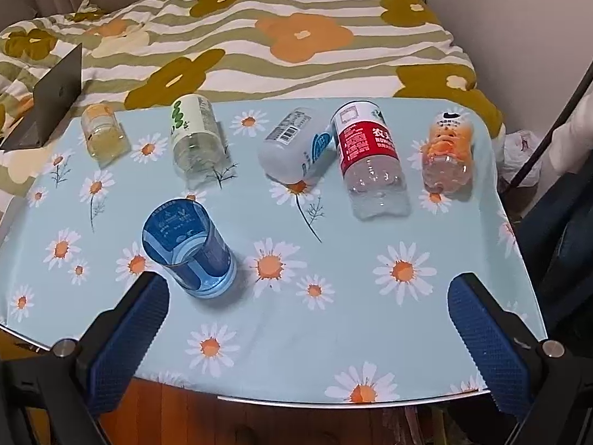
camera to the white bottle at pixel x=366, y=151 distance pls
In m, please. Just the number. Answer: 0.338
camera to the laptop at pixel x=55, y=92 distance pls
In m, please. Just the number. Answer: 0.758
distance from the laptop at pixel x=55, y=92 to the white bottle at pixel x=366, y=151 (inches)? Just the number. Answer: 36.7
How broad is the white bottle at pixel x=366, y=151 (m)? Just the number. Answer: 0.060
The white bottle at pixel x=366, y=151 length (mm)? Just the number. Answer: 134
